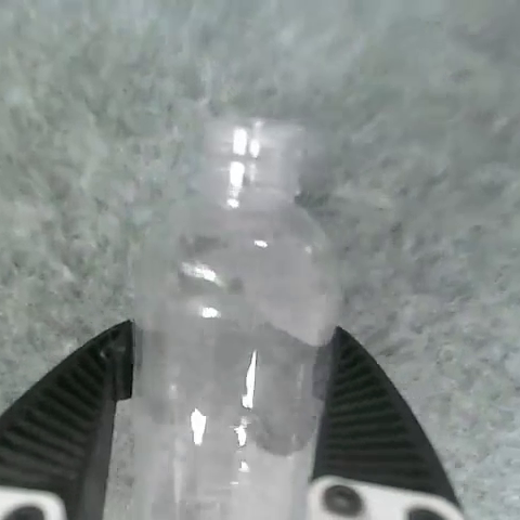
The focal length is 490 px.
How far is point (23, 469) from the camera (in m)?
0.086
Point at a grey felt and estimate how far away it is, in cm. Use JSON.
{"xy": [14, 132], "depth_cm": 11.5}
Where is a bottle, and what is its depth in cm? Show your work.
Pixel: (237, 291)
Edges: (135, 318), (336, 322)
Size in the image = sqrt((336 - 135)^2 + (322 - 318)^2) = 201 px
True size ≈ 5.3 cm
Depth = focal length * true size / size in the image = 490 * 5.3 / 201 = 12.9 cm
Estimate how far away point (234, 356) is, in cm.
13.0
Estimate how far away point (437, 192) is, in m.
0.125
